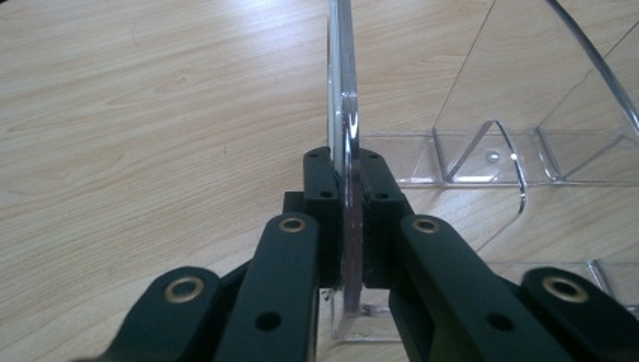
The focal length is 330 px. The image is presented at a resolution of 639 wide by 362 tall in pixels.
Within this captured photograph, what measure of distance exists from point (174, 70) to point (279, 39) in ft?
0.327

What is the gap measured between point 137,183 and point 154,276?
7.2 cm

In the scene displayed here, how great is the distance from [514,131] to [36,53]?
0.424 metres

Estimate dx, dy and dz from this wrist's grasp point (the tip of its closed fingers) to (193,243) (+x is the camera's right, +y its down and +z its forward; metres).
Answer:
(-0.090, 0.038, 0.095)

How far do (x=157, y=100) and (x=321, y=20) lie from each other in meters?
0.173

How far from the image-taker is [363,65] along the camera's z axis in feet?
0.947

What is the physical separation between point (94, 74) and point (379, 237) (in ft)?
1.033

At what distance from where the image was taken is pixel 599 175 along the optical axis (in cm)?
22.7

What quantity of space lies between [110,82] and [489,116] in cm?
31.8

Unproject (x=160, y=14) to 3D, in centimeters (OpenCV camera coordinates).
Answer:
(-16.3, -17.1, 33.2)

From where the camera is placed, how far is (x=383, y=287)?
3.31 inches

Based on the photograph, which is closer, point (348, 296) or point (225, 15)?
point (348, 296)

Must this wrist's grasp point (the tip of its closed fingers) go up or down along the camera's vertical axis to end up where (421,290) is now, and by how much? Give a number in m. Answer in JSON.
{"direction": "down", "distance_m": 0.020}

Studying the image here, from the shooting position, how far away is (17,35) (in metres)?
0.317

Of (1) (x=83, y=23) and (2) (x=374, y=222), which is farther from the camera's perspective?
(1) (x=83, y=23)

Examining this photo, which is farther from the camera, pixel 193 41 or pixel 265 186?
pixel 193 41

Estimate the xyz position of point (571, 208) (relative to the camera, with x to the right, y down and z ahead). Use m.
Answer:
(0.168, 0.018, 0.216)

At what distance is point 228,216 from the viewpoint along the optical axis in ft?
0.709

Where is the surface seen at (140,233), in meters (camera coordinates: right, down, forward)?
(-0.116, 0.034, 0.211)

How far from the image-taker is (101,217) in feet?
0.710

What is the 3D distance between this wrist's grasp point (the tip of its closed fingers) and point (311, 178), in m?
0.019

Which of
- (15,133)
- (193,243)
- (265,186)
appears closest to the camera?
(193,243)

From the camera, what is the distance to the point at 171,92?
0.275 m

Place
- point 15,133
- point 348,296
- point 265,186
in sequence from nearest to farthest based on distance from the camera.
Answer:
point 348,296 < point 265,186 < point 15,133

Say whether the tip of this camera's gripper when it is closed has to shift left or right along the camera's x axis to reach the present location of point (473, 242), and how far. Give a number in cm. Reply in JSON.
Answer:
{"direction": "right", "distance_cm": 8.7}

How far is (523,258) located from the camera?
20.0 cm

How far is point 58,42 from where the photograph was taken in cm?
31.1
